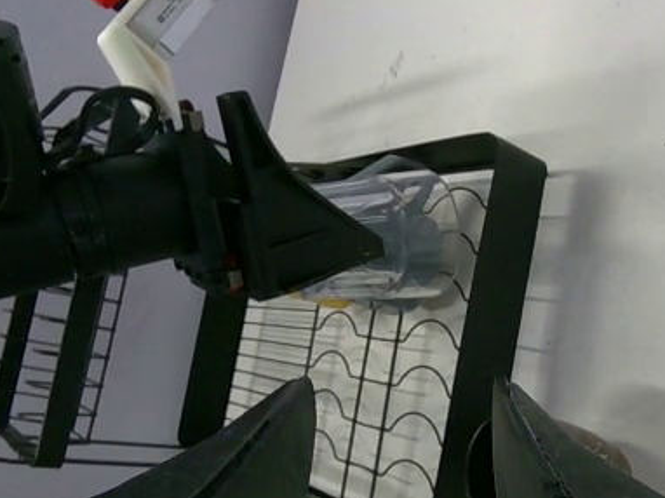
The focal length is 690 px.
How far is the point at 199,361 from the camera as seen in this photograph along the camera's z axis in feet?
2.45

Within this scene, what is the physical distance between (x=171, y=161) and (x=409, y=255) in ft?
0.48

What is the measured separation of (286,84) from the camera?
882 millimetres

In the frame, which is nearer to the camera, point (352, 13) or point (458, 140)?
point (458, 140)

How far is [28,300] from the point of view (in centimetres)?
65.3

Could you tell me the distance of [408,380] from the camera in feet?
1.77

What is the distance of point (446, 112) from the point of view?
0.60 meters

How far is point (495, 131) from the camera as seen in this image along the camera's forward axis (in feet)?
1.78

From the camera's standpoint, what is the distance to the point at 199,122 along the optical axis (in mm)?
345

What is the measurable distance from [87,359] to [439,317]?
25.3cm

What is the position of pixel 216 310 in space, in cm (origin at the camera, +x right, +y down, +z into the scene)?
(-12.3, 6.7, 75.4)

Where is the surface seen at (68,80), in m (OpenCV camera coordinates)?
(-0.286, -0.182, 0.811)

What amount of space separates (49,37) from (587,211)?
0.62 metres

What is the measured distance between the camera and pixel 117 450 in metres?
0.83

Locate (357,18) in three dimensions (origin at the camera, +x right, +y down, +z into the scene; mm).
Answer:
(30, -250, 772)

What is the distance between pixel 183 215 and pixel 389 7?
18.15 inches

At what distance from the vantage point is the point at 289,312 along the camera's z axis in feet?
2.33

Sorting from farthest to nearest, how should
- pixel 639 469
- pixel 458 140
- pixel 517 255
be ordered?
pixel 458 140 → pixel 517 255 → pixel 639 469

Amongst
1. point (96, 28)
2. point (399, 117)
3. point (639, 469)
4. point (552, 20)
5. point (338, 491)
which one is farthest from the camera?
point (96, 28)

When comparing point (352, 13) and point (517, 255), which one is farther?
point (352, 13)

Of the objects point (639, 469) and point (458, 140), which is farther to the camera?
point (458, 140)

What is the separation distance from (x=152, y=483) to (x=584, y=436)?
34.2cm

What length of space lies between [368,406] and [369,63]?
36.1cm
